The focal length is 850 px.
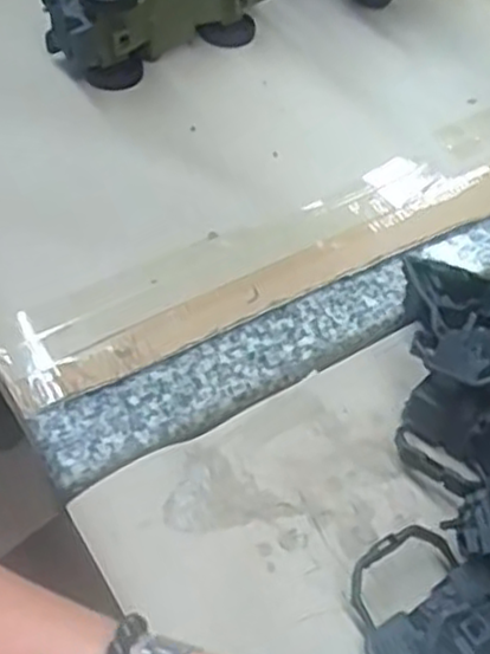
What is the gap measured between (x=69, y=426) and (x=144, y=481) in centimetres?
5.5

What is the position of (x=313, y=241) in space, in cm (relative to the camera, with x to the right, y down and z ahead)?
(4.4, -5.5, 54.5)

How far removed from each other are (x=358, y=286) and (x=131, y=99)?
24.0 centimetres

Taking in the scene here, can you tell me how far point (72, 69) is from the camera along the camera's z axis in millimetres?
668

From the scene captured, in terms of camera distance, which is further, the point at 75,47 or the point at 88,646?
the point at 75,47

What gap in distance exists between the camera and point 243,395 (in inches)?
18.92

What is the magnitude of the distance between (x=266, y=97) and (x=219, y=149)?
0.074 metres

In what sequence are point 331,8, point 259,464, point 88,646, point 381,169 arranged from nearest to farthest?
point 88,646 → point 259,464 → point 381,169 → point 331,8

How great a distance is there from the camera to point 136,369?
0.484 metres

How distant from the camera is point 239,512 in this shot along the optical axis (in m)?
0.432

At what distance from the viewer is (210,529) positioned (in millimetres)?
424

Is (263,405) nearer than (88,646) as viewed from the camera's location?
No

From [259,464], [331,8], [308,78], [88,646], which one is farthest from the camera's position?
[331,8]

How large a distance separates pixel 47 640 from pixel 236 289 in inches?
10.14

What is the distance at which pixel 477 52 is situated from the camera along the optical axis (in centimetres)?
69.1

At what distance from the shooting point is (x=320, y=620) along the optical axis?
0.402 metres

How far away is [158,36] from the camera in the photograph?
2.190ft

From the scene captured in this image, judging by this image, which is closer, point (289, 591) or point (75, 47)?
point (289, 591)

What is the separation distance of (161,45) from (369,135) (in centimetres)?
19.1

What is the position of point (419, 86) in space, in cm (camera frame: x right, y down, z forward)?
(14.0, -19.3, 67.1)

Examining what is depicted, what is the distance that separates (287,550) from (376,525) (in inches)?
1.83

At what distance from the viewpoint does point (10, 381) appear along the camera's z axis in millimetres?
473

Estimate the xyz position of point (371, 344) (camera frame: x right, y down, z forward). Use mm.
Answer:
(75, 10, 512)
